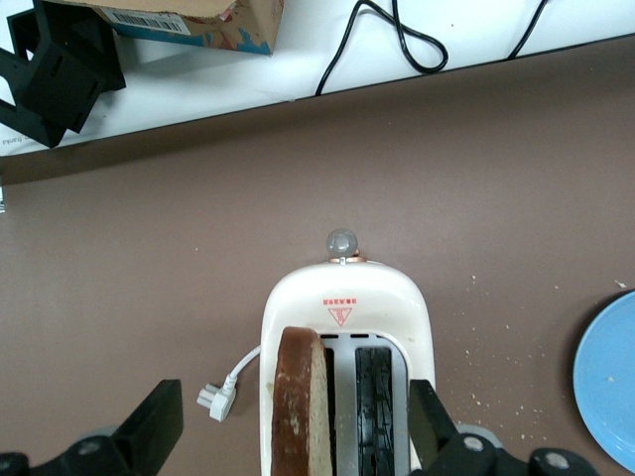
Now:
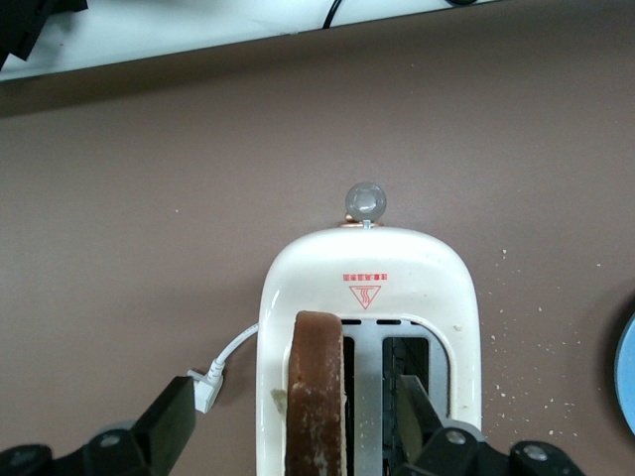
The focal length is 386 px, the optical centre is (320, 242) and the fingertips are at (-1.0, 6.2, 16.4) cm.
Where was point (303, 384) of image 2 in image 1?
[284, 374]
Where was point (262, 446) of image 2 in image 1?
[263, 445]
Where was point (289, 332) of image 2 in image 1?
[278, 342]
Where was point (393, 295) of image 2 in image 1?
[361, 314]
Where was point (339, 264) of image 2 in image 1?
[321, 291]
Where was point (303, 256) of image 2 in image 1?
[293, 286]
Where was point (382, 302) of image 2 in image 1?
[353, 321]
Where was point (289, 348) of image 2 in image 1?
[276, 352]
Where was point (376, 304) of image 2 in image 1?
[349, 322]
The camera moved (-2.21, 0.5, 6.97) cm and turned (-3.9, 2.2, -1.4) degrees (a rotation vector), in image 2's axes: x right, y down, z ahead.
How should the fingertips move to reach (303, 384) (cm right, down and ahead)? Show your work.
Same point in image 1: (284, 374)
Lens distortion: small
Without the rotation = (284, 374) rotated by (3.9, -2.2, 1.4) degrees = (267, 345)
Parallax in y = 345 − 384 = -39 px
Pixels from centre = 345 − 242 = 103 px
Depth = (focal length × move down − pixels from centre × move ahead) ÷ parallax = (386 × 0.5 − 103 × 6.97) ÷ (-39) = (193 − 717.91) ÷ (-39) = -524.91 ÷ (-39) = 13.5 cm
Right of the camera = (x − centre x) × depth ÷ focal length = (303 − 320) × 13.5 ÷ 386 = -0.6 cm
Down from the camera = (y − centre y) × depth ÷ focal length = (384 − 242) × 13.5 ÷ 386 = 5.0 cm
Offset = (right, down, depth) − fingertips = (-0.6, 5.0, 13.5) − (-1.0, 6.2, 16.4) = (0.4, -1.2, -2.9) cm
Between the fingers? maybe
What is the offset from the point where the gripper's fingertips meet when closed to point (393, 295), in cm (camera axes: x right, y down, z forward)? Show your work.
Same point in image 1: (361, 314)
Lens distortion: small
Without the rotation = (361, 314) rotated by (3.9, -2.2, 1.4) degrees = (344, 288)
Parallax in x = 344 − 393 = -49 px
Pixels from centre = 344 − 320 = 24 px
Depth = (focal length × move right − pixels from centre × move ahead) ÷ parallax = (386 × (-2.21) − 24 × 6.97) ÷ (-49) = (-853.06 − 167.28) ÷ (-49) = -1020.34 ÷ (-49) = 20.8 cm
Right of the camera = (x − centre x) × depth ÷ focal length = (393 − 320) × 20.8 ÷ 386 = 3.9 cm
Down from the camera = (y − centre y) × depth ÷ focal length = (295 − 242) × 20.8 ÷ 386 = 2.9 cm
Offset = (right, down, depth) − fingertips = (3.9, 2.9, 20.8) − (-1.0, 6.2, 16.4) = (4.9, -3.3, 4.4) cm
Between the fingers? no
